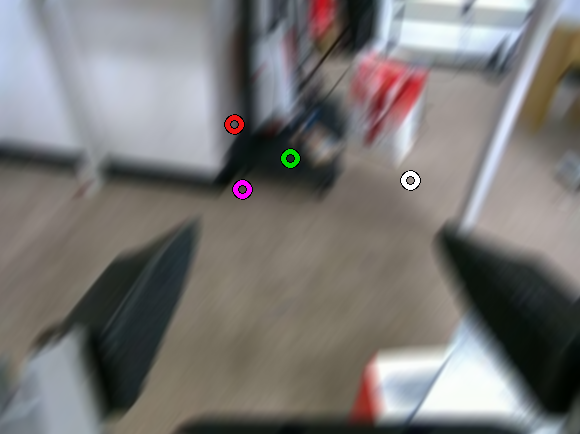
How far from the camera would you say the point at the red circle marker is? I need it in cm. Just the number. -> 112.9
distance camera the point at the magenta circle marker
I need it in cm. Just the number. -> 106.9
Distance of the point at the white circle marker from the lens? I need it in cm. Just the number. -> 118.6
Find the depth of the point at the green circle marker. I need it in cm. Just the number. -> 108.5
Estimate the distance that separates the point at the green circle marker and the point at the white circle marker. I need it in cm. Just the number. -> 49.4
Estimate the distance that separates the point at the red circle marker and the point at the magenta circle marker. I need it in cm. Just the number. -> 20.5
